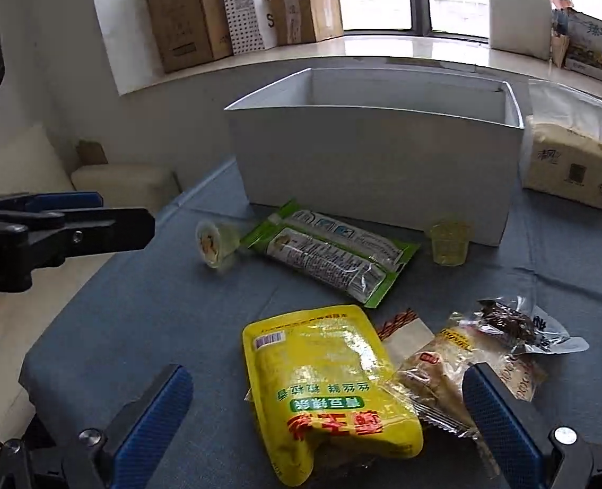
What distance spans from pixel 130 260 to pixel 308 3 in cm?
78.0

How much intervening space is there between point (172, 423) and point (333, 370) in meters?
0.105

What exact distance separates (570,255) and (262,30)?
0.883m

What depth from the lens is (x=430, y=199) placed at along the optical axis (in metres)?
0.274

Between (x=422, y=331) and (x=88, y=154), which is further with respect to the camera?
(x=88, y=154)

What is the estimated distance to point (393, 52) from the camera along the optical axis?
1.571 feet

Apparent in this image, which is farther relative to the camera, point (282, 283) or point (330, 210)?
point (330, 210)

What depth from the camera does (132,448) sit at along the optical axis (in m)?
0.063

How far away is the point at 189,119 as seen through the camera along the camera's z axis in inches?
28.74

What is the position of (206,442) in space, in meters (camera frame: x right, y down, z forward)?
(-0.065, 0.127, 0.179)

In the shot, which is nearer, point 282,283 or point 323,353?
point 323,353

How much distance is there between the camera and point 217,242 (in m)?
0.295

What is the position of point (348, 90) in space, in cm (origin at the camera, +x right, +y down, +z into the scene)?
(6.6, -22.9, 44.1)

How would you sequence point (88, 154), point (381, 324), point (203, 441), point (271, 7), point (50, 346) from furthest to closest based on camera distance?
point (88, 154) > point (271, 7) > point (50, 346) > point (381, 324) > point (203, 441)

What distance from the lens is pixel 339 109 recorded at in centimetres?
26.1

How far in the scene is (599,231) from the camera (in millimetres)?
258

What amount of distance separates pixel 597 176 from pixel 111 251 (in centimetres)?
46.4

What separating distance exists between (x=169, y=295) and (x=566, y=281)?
0.370 meters

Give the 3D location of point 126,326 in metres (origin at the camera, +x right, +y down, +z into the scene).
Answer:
(-0.167, 0.073, 0.271)

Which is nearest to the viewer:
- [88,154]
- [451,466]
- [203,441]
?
[451,466]

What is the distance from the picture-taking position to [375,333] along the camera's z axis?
8.06 inches

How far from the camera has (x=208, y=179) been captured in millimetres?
466

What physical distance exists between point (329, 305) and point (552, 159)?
1.032 ft
